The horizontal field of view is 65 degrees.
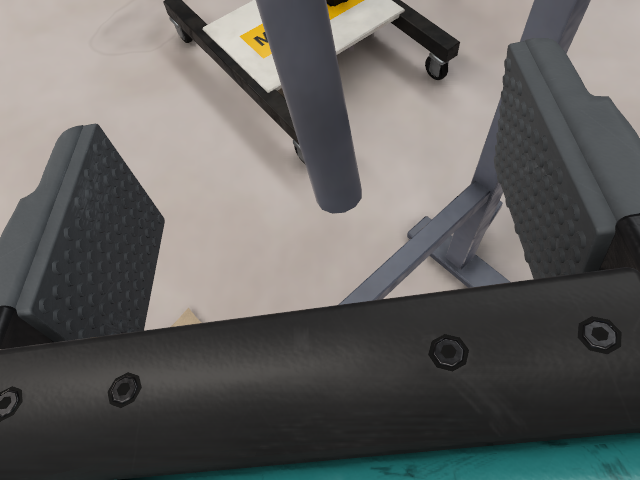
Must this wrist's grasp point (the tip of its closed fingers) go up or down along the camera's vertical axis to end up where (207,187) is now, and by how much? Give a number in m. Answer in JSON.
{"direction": "up", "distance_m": 0.093}

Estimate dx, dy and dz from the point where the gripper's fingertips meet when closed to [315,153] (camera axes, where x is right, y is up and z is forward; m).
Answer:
(0.001, 0.007, 0.053)

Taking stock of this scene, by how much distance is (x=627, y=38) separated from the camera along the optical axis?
1.265 meters

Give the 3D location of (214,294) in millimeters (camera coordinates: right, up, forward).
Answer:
(-209, -108, 998)

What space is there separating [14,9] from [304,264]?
122.1 centimetres

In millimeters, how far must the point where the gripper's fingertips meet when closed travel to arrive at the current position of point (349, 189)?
73

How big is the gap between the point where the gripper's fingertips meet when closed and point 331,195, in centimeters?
7.2

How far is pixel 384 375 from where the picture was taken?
0.062m

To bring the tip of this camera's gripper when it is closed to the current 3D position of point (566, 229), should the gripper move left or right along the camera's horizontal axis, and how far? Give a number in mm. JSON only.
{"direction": "right", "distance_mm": 46}

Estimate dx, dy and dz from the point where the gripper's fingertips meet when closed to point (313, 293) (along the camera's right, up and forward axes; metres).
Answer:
(-0.010, -0.129, 0.857)

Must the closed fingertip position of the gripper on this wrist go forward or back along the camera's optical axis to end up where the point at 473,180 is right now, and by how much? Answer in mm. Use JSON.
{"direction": "forward", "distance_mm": 624}

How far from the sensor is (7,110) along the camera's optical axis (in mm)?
1280

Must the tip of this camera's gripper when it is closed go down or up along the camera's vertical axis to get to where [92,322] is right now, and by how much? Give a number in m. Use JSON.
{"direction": "down", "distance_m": 0.042}

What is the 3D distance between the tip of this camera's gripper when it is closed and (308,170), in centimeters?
6.8

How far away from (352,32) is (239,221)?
51.1 cm

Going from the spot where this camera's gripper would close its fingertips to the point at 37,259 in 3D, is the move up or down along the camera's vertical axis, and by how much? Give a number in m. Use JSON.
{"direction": "down", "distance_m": 0.028}

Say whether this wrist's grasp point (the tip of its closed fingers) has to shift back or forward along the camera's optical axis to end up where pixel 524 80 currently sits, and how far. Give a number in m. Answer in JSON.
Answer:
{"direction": "back", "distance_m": 0.029}

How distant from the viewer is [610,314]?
61 mm

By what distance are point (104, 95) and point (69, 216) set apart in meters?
1.331

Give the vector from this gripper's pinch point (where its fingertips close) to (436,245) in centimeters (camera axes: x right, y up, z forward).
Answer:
(16.9, -3.2, 58.7)
